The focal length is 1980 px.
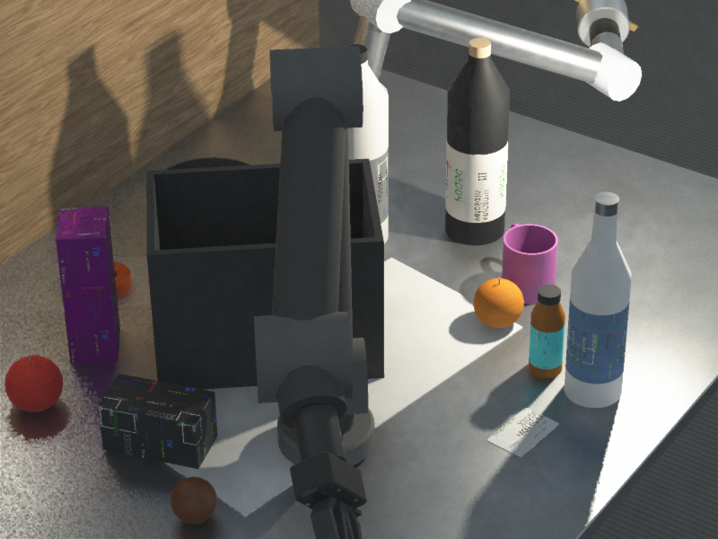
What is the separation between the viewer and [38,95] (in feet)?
9.227

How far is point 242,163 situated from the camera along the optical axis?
2.960 m

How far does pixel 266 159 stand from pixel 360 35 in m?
0.260

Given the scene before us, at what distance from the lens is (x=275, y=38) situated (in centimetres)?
327.9

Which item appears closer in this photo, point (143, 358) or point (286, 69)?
point (286, 69)

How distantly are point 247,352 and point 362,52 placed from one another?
457 millimetres

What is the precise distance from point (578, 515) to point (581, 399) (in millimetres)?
213

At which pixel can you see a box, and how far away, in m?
[88, 284], 2.597 m

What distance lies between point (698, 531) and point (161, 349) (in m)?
1.435

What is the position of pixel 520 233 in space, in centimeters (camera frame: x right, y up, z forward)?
(22.7, 5.1, 278.9)

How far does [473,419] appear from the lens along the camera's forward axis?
100.96 inches

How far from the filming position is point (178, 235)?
270.3cm

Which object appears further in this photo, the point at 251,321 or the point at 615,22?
the point at 615,22

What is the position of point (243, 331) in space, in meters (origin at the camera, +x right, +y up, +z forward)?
(-0.150, -0.081, 2.570)

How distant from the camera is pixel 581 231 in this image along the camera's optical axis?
2921 millimetres

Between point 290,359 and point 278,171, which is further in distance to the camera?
point 278,171

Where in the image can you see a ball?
(193, 499)

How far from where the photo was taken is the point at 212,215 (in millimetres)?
2689

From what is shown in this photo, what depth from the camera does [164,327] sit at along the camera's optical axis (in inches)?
100.57
